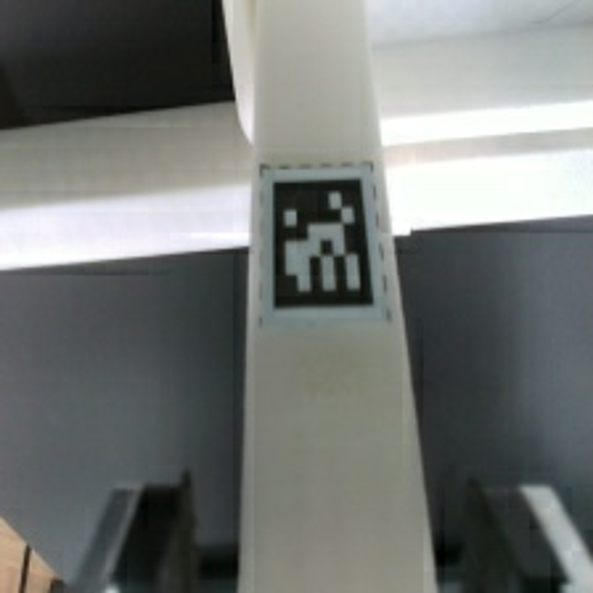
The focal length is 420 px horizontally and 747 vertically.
- Say which is nearer to the lens: the spot at pixel [123, 477] or the spot at pixel [168, 99].
- the spot at pixel [168, 99]
- What distance separates the spot at pixel [575, 430] from the camera? Round it.
- 12 in
- Work out whether the spot at pixel [19, 321] or the spot at pixel [557, 120] is the more distant one.
- the spot at pixel [19, 321]
- I'd like the distance from the camera to the spot at pixel [411, 258]. Round it.
- 9 in
- Give the depth of the spot at pixel [448, 271] relative to the camera. Round it.
- 9 in
- How far off is the spot at pixel [123, 477] from the spot at pixel [19, 321]? Round it.
- 5 in
